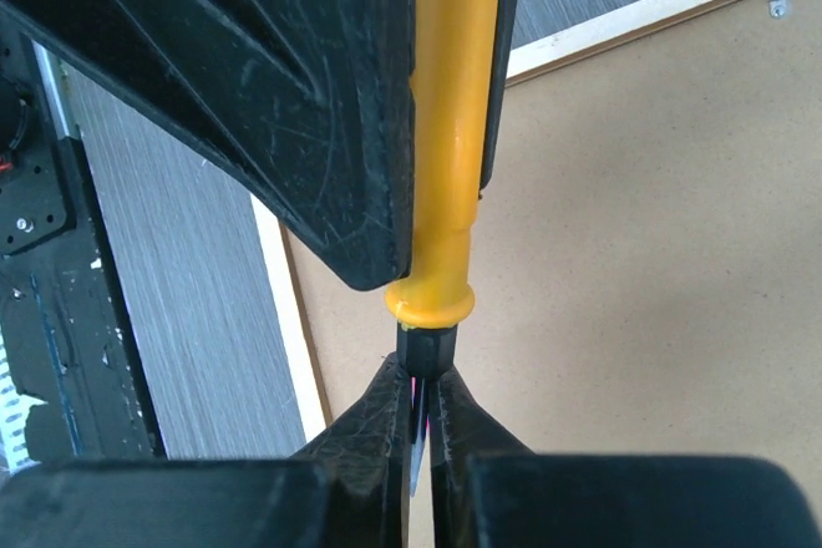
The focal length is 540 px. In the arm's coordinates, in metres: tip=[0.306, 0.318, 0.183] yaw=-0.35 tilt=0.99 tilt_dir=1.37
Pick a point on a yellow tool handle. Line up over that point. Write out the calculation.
Yellow tool handle: at (429, 298)
Where the gripper would land: (488, 365)
Offset right in the image ≈ 0.012 m (measured in the arm's xy plane; from this camera angle, the point appears left of the landing spot)
Offset up in the image ≈ 0.015 m
Image right, in the arm's axes = (cos(yaw), sin(yaw)) = (cos(-0.35), sin(-0.35)) = (0.939, -0.343)
Image up, in the arm's axes = (-sin(yaw), cos(yaw)) = (0.343, 0.939)
Move = offset right * image right + offset up * image up = 0.012 * (0.939, -0.343) + 0.015 * (0.343, 0.939) = (0.016, 0.010) m
Goal = tip + move = (0.306, 0.318) + (0.016, 0.010) = (0.322, 0.328) m
Distance to move = sqrt(0.016^2 + 0.010^2) = 0.019 m
Lined up before moving (within 0.02 m)? 0.019 < 0.02, so yes
